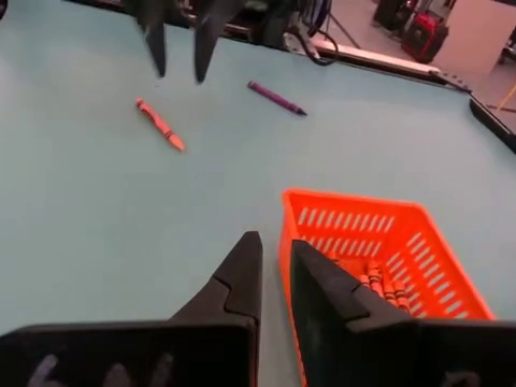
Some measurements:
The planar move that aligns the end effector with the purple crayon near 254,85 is 0.1 cm left and 3.1 cm up.
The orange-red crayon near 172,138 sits 33.0 cm from the camera.
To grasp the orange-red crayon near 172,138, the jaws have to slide left.
